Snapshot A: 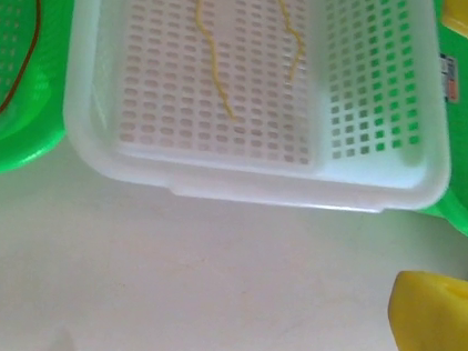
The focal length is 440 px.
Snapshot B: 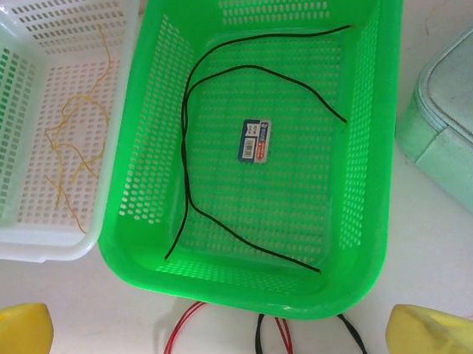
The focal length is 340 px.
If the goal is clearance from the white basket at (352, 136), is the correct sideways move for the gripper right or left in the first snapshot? left
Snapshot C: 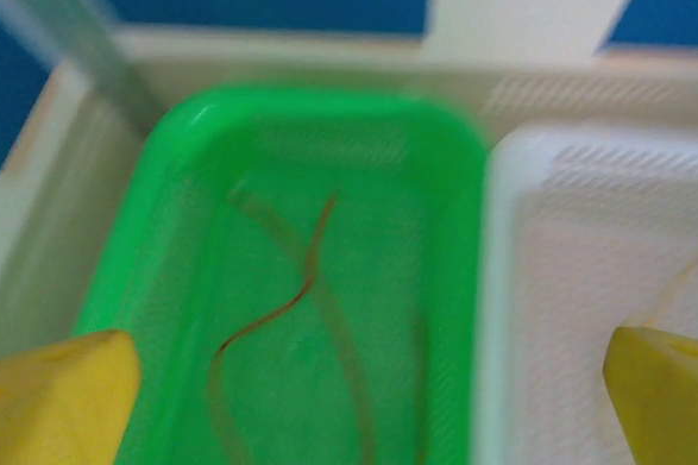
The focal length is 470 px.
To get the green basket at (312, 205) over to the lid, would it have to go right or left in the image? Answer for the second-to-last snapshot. right
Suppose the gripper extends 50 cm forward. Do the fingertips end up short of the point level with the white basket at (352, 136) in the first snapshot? nope
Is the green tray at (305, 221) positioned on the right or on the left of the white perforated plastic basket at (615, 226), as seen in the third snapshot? left
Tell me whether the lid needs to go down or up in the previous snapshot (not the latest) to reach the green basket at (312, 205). down
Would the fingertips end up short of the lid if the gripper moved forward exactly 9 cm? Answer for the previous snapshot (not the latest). yep
